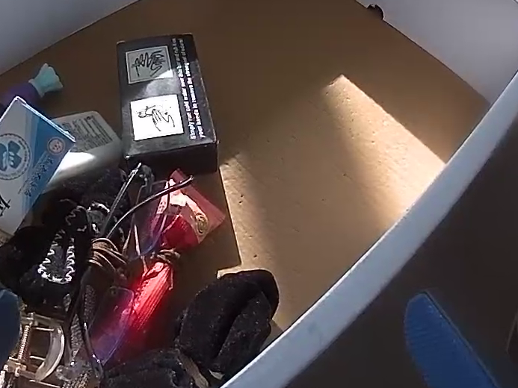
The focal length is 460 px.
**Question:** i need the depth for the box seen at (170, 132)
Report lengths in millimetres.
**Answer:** Roughly 281 mm from the viewpoint.

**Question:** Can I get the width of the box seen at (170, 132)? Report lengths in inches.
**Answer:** 2.2 in wide.

